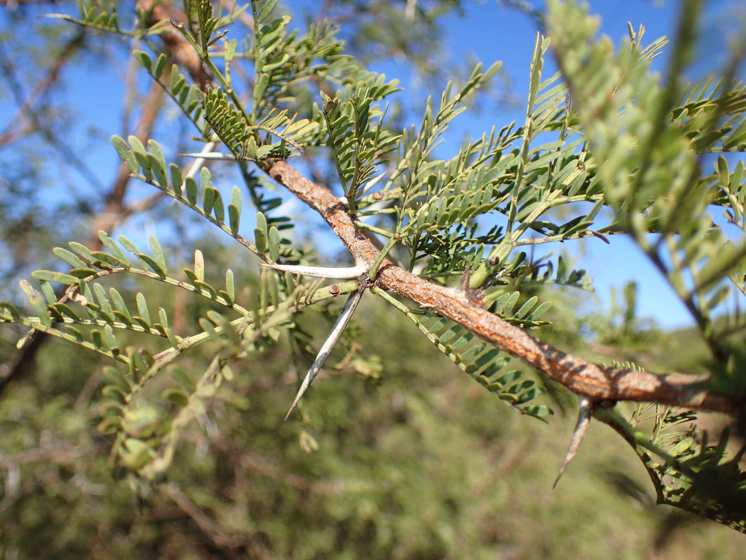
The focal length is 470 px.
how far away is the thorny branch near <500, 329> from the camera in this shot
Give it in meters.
0.079 m.
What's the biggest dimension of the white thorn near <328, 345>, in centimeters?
2.7 cm.
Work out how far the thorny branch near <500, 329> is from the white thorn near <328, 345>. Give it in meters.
0.031 m.
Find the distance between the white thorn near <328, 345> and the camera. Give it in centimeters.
8.7 cm.
